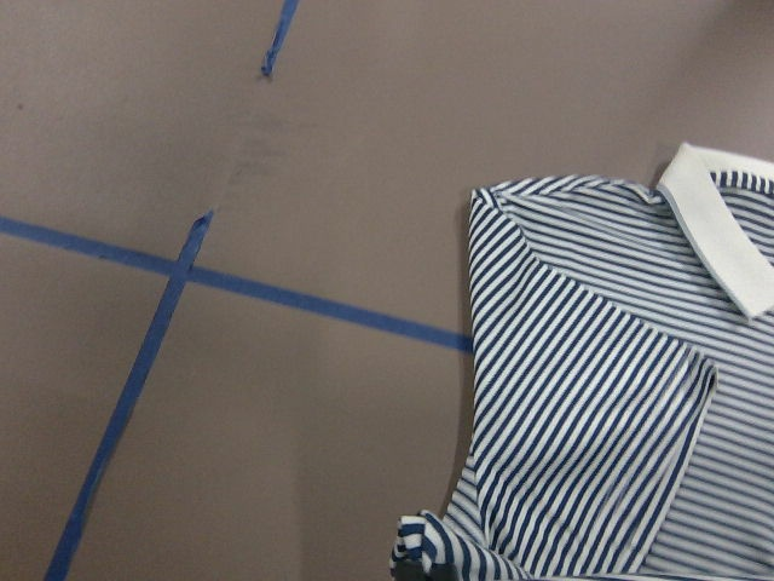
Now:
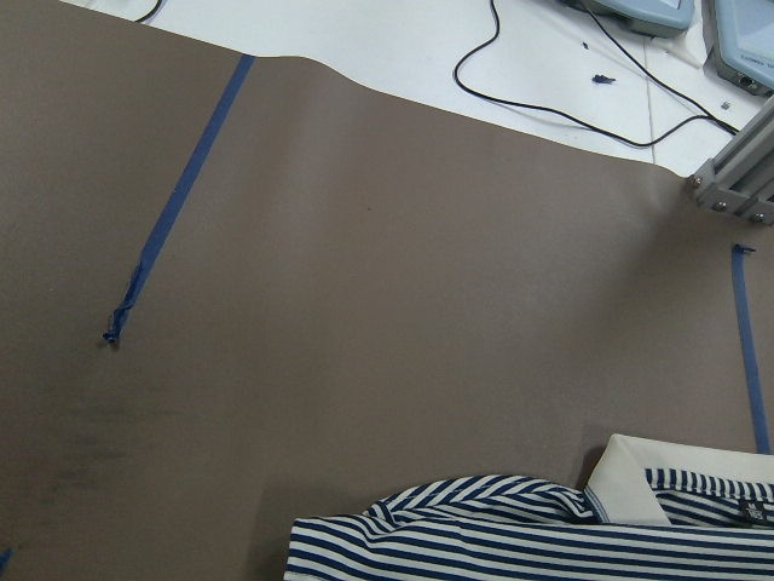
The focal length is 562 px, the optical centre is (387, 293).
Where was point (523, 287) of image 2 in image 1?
[605, 36]
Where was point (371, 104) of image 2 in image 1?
out of view
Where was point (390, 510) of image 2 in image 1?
[491, 192]
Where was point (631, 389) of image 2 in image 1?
[702, 117]
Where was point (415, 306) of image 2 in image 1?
[509, 51]
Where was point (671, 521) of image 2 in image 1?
[736, 215]
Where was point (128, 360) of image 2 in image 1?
[280, 89]
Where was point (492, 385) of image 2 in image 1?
[576, 111]
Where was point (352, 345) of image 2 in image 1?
[456, 80]
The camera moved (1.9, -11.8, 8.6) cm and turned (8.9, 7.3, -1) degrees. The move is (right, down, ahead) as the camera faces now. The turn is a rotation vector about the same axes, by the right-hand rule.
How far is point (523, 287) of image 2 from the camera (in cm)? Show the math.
Match in image 1: (605, 36)
Lens distortion: small
Without the rotation = (605, 36) rotated by (-8.9, -7.3, 1) degrees = (520, 146)
Shift in y = 146 - 287 = -141 px
Pixels from centre = 146 - 293 = -147 px
Depth = (focal length · move down - pixels from centre · move ahead) / shift = (562 · (-11.8) - (-147) · 8.6) / (-141) = (-6631.6 - (-1264.2)) / (-141) = -5367.4 / (-141) = 38.1 cm
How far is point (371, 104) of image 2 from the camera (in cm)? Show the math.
Match in image 1: out of view, so can't triangulate
Estimated depth ≈ 43.6 cm
